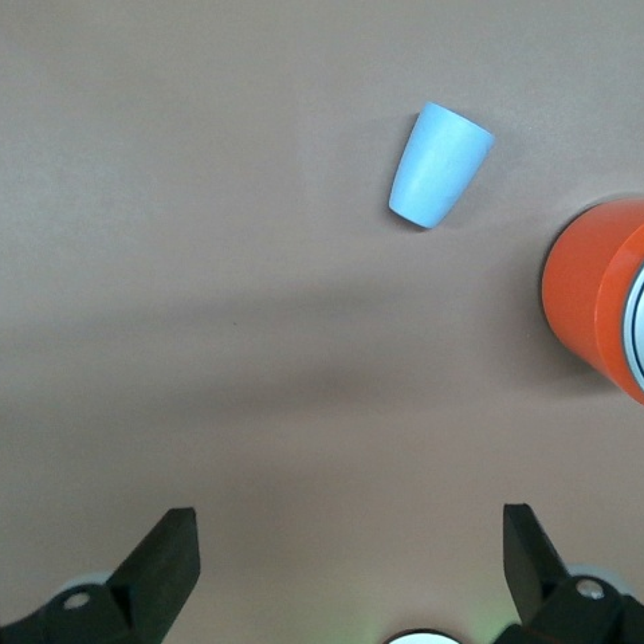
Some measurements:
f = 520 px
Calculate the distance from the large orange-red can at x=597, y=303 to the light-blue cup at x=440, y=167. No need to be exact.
19 cm.
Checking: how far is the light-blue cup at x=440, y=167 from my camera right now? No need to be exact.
49 cm.
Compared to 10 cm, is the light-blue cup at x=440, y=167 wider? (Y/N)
N.
